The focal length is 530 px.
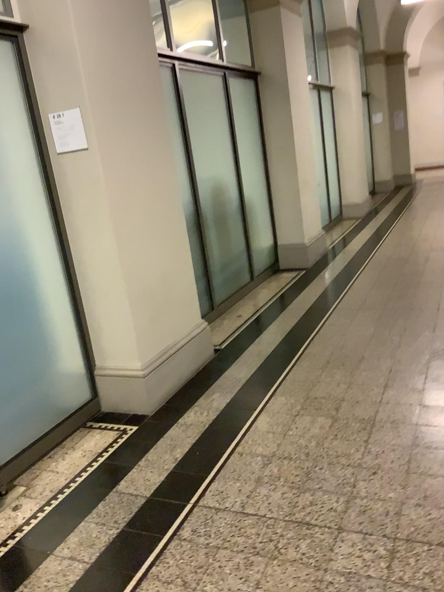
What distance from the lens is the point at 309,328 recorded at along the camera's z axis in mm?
4131

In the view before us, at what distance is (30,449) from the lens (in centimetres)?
277

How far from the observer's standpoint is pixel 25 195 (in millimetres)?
2836

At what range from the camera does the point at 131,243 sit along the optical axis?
303cm

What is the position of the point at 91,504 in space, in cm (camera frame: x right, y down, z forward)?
(-57, 91, 237)

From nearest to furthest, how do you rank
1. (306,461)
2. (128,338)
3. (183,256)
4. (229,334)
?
1. (306,461)
2. (128,338)
3. (183,256)
4. (229,334)

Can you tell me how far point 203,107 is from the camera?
4689 millimetres

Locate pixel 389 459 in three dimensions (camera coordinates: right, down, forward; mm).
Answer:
(737, 717, 2358)

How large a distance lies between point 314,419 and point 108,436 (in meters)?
1.12

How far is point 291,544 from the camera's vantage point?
1953 millimetres

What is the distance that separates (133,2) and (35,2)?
57 centimetres

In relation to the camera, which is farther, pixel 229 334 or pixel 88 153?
pixel 229 334

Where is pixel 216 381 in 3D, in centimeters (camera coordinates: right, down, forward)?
(-3, 55, 345)

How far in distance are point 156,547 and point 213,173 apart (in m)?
3.42

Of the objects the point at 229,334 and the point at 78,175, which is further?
the point at 229,334

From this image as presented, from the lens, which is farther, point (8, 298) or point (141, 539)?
point (8, 298)

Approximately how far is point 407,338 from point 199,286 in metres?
1.57

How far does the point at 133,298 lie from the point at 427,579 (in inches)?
78.1

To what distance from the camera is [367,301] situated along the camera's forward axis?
4.55m

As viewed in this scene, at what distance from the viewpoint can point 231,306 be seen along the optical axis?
4851 mm

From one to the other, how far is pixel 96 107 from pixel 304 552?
2325 millimetres

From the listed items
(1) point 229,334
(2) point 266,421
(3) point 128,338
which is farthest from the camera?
(1) point 229,334

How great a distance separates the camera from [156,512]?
225 cm
